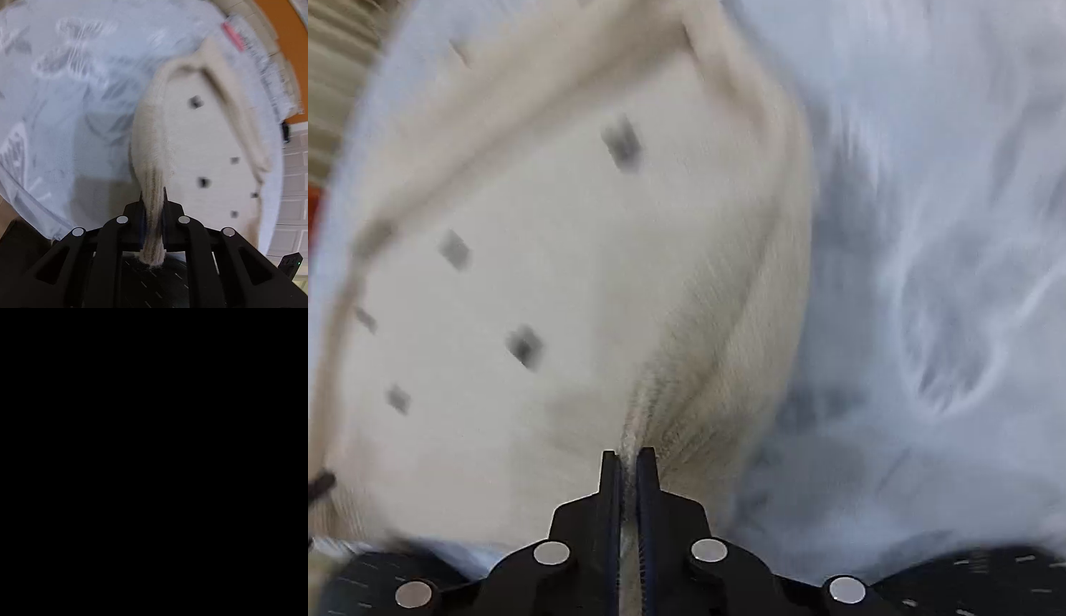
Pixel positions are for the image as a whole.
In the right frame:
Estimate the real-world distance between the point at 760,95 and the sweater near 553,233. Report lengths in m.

0.140 m

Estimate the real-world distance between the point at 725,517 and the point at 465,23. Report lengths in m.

0.683 m

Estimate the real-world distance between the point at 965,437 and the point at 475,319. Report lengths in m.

0.278 m

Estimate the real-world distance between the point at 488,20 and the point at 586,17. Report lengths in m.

0.257 m

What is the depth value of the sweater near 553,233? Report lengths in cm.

25.0 cm

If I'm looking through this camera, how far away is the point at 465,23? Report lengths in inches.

19.3 in

